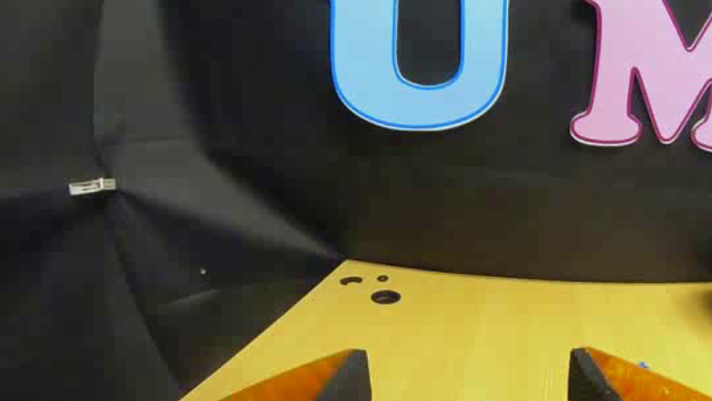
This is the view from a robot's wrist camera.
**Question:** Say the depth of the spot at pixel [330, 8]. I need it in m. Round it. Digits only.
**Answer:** 0.69

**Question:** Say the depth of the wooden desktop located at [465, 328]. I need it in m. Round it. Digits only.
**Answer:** 0.63

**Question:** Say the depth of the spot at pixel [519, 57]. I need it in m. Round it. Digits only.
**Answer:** 0.61

